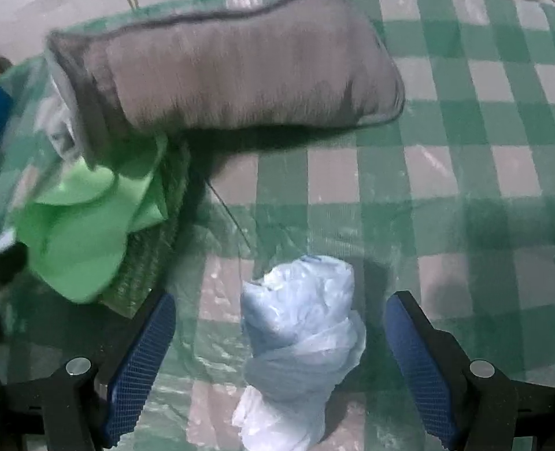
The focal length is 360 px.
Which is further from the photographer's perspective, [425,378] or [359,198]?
[359,198]

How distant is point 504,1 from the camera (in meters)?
0.20

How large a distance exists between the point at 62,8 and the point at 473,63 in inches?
38.22

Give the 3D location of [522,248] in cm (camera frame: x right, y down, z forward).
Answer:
(14.0, 1.5, 17.0)

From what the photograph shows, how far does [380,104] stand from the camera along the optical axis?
202mm

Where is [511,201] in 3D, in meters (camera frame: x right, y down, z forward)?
(0.140, -0.012, 0.180)

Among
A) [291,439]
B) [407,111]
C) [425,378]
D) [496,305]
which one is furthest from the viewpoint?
[407,111]

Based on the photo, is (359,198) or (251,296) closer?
(251,296)

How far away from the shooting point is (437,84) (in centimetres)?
21.1

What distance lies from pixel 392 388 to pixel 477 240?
0.09 metres

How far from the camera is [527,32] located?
0.658 ft

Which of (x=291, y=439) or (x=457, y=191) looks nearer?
(x=291, y=439)

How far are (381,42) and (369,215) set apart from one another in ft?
0.39

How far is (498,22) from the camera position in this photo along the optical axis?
0.675 feet

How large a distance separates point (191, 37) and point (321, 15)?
8.9 centimetres

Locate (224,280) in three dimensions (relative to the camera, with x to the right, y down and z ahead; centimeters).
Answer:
(-2.9, 3.1, 19.5)

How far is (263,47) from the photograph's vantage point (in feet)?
0.56

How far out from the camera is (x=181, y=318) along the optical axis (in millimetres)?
189

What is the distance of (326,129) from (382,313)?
0.12 m

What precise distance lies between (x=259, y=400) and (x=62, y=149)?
0.19 m

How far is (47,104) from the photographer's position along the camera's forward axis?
0.24m

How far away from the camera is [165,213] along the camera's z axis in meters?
0.19

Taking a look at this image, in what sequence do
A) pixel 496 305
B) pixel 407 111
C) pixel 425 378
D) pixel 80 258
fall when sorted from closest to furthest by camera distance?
pixel 425 378 < pixel 496 305 < pixel 80 258 < pixel 407 111
